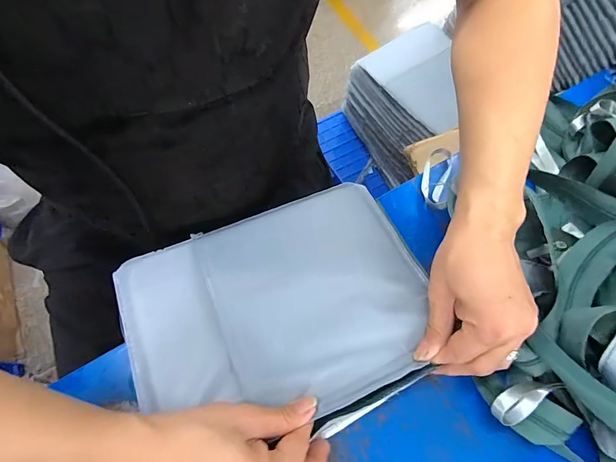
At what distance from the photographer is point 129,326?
33.3cm

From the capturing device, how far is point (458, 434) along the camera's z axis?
0.338 meters

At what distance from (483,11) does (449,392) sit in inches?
14.00

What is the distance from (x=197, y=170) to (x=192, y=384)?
19.9 centimetres

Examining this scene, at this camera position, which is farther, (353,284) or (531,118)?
(353,284)

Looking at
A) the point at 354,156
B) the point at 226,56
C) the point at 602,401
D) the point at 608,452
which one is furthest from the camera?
the point at 354,156

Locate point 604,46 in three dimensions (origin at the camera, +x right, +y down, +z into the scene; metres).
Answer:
(0.472, -0.294, 0.546)

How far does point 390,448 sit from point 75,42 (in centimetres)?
40.2

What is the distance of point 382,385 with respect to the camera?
12.26 inches

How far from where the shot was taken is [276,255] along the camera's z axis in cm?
38.3

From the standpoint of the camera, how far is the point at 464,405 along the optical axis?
1.135 feet

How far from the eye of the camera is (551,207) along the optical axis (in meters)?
0.394

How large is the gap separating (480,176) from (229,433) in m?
0.274

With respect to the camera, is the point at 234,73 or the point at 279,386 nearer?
the point at 234,73

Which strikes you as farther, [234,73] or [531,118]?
[531,118]

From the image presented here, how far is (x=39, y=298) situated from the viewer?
3.498ft

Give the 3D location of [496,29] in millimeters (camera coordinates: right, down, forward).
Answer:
(157, -168, 286)

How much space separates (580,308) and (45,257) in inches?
24.17

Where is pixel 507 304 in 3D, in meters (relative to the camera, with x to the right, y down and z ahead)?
(0.152, 0.056, 0.261)

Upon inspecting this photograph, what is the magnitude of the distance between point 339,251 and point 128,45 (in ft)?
0.876

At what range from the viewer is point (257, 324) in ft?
1.119

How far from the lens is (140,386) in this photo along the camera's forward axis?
12.19 inches

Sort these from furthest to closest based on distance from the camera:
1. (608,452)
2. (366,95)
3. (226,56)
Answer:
(366,95), (608,452), (226,56)
